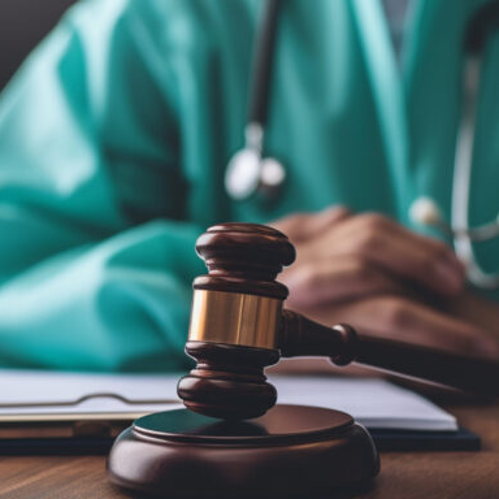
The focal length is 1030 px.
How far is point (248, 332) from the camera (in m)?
0.445
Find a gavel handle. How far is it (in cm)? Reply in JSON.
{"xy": [473, 373], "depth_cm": 52.7}
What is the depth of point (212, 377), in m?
0.449
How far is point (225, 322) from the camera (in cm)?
44.2
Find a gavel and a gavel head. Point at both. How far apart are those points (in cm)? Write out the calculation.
Gavel: at (280, 333), depth: about 45.8 cm
Gavel head: at (235, 320), depth: about 44.2 cm
Difference in the image plane: about 1.9 cm
Depth difference = 45.8 - 44.2 = 1.6 cm
Distance = sqrt(difference in the image plane^2 + depth difference^2) = sqrt(1.9^2 + 1.6^2) = 2.5 cm
